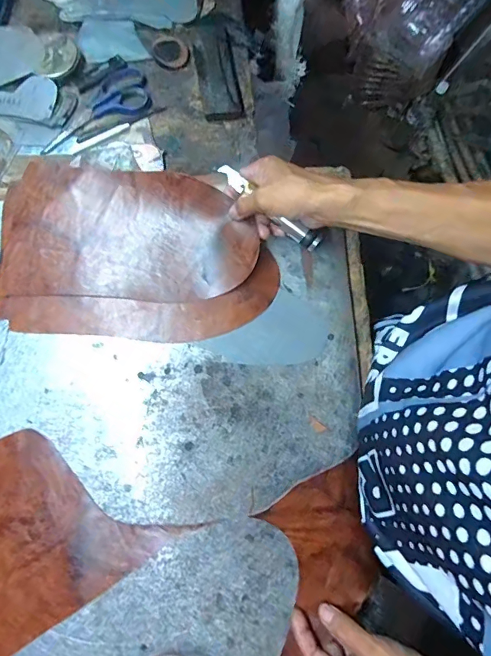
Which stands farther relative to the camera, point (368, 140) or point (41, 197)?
point (368, 140)

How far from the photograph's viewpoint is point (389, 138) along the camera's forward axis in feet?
5.475

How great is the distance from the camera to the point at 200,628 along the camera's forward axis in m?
0.444

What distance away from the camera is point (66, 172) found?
1.725 feet

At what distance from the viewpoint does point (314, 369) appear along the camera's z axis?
1.628 feet

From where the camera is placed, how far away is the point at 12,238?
1.692 feet

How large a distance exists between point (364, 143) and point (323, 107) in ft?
0.736

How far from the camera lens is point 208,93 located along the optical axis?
588 millimetres

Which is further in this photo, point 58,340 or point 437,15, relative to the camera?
point 437,15

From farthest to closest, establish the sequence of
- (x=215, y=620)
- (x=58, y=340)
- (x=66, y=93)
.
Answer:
1. (x=66, y=93)
2. (x=58, y=340)
3. (x=215, y=620)

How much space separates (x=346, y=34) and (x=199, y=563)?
1892 millimetres

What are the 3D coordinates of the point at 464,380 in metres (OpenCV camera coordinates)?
(0.166, 0.039, 0.330)

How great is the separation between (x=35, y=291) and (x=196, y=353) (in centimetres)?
20.9

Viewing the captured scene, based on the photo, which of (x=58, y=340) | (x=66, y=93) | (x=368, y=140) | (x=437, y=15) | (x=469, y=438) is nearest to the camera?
(x=469, y=438)

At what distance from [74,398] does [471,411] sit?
1.312ft

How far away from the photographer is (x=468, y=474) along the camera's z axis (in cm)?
27.4

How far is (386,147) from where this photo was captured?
1.709 m

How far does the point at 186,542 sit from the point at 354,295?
338 mm

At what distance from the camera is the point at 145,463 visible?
1.552 feet

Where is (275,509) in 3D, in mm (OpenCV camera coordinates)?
(29, 175, 419)

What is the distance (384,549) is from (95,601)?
0.297m

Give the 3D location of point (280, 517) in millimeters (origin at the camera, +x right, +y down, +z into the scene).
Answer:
(34, 182, 418)

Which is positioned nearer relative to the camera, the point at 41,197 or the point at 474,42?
the point at 41,197
